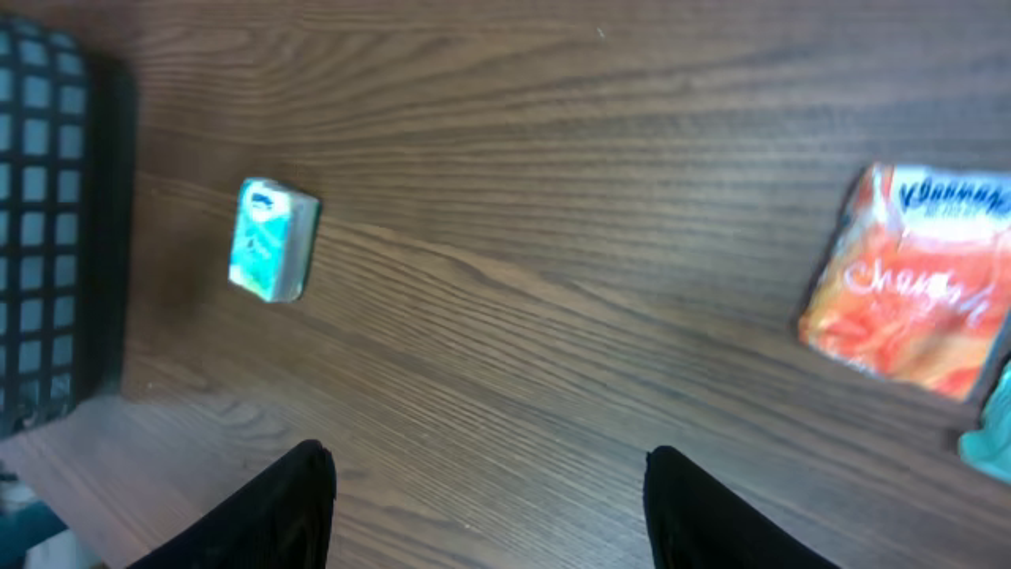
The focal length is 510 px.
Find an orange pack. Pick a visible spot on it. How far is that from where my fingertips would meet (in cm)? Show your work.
Where the fingertips would meet: pixel (499, 470), depth ≈ 9.5 cm
Orange pack: pixel (910, 301), depth ≈ 17.7 cm
Ahead = object depth − fingertip depth = 17.7 − 9.5 = 8.2 cm
Right of the fingertips ≈ 14.3 cm
Down from the fingertips ≈ -2.8 cm
Distance = √(ahead² + right² + down²) = √(8.2² + 14.3² + (-2.8)²) = 16.7 cm
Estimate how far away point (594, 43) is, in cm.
25.4
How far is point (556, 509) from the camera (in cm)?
27.8
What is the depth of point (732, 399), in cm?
23.2
